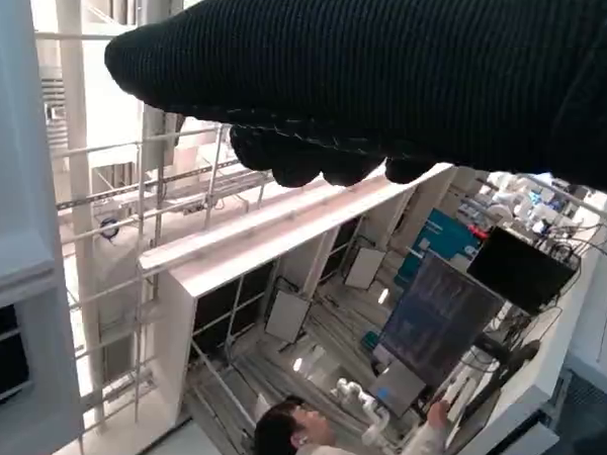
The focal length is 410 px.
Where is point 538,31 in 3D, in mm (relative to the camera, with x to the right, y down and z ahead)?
(30, -25, 52)

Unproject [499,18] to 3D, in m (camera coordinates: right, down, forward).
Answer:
(0.026, -0.028, 0.054)

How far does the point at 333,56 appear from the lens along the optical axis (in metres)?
0.063

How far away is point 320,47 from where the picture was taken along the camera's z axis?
2.49 inches

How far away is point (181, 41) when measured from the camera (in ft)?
0.245

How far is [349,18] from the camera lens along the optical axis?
2.42 inches

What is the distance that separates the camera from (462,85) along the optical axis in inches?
2.25

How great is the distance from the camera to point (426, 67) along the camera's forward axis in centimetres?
5.9

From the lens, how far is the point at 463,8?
0.056 m

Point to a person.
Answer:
(308,439)

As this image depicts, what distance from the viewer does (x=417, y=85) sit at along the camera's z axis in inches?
2.36
